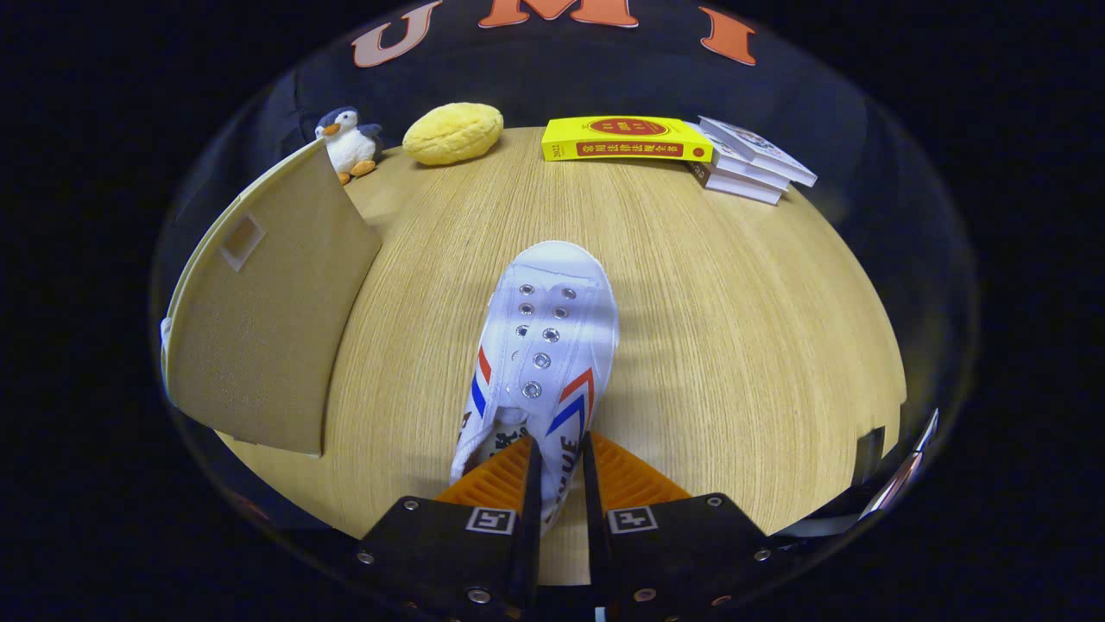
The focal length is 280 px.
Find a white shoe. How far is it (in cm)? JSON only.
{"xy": [548, 345], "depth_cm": 14.3}
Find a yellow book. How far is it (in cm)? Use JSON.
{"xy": [625, 140], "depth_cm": 31.0}
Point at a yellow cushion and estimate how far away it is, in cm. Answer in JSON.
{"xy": [453, 132], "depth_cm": 29.8}
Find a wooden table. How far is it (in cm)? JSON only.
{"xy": [734, 329], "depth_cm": 21.4}
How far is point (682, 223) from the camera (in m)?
0.28
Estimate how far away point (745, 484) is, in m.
0.15
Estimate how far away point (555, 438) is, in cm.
12.7
